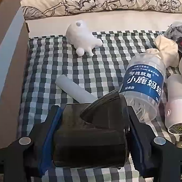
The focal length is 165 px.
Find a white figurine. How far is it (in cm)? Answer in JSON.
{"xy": [81, 39], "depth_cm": 30.8}
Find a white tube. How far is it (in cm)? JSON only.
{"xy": [74, 91], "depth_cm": 25.7}
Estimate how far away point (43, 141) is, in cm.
7.8
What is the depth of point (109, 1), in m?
0.42
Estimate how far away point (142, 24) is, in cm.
40.3
